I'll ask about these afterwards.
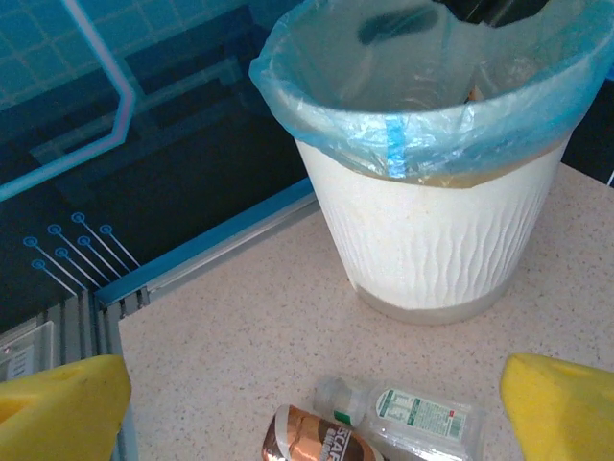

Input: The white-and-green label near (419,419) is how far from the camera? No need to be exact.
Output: About 327 mm.
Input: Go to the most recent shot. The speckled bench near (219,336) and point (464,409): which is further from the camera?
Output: The speckled bench near (219,336).
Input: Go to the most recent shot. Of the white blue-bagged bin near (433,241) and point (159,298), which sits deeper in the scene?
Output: Point (159,298).
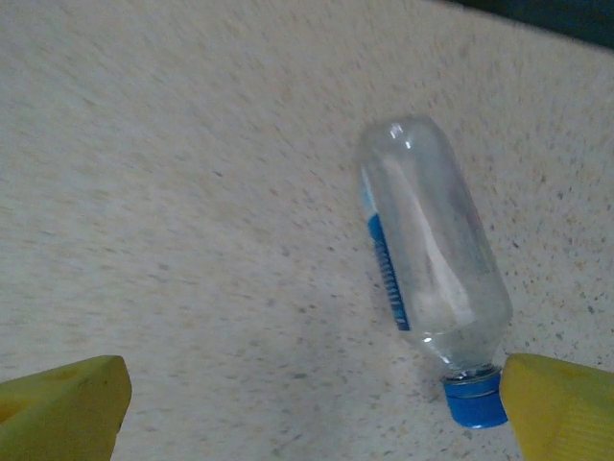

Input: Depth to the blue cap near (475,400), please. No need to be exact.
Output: About 182 mm.
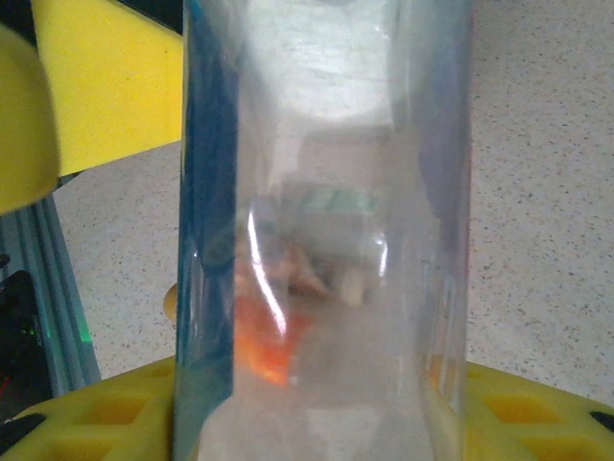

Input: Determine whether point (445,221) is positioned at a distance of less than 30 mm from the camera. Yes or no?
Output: No.
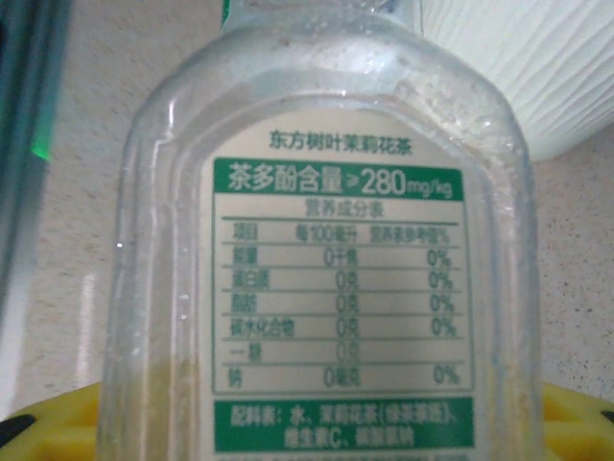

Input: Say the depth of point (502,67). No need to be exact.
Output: About 277 mm.
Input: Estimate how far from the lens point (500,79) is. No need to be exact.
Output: About 285 mm.
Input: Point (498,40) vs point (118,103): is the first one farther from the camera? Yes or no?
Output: No.
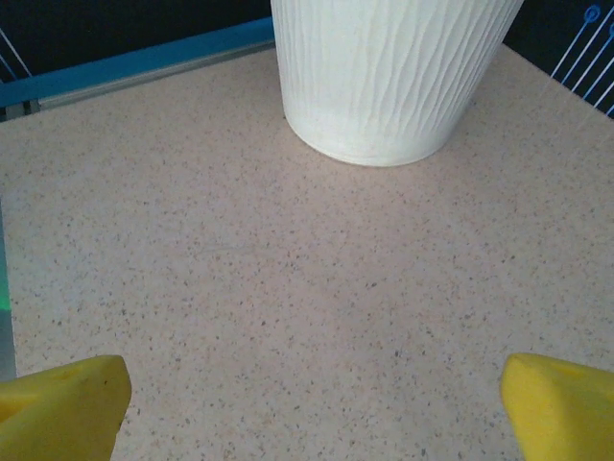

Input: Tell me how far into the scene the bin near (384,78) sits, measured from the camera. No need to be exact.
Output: About 322 mm.
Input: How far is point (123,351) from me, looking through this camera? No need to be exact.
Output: About 306 mm.
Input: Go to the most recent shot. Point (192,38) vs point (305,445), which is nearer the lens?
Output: Point (305,445).
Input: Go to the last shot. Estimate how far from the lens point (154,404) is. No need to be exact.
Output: About 284 mm.
